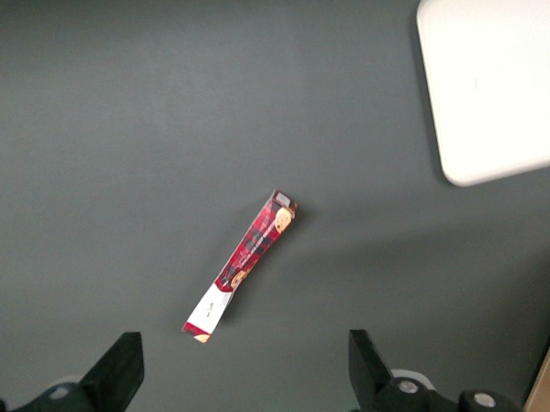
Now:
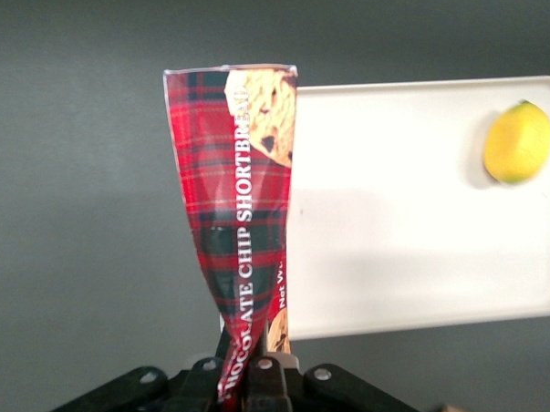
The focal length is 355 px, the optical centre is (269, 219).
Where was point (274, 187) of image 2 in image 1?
moved
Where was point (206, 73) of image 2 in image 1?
moved
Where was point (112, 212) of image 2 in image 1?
[336, 112]
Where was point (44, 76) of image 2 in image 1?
[274, 19]
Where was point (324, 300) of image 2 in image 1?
[502, 149]
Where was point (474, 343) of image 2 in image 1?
out of view
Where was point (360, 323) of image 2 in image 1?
[532, 162]
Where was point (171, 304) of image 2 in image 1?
[386, 173]
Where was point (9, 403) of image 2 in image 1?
[285, 258]
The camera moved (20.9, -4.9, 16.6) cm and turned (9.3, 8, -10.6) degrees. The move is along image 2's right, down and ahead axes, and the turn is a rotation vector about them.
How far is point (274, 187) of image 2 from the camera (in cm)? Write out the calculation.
Match in image 1: it moved, so can't triangulate
Depth by eye ~ 10.2 cm
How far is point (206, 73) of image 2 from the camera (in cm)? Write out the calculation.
Match in image 1: it moved, so can't triangulate
Depth by eye ~ 9.7 cm
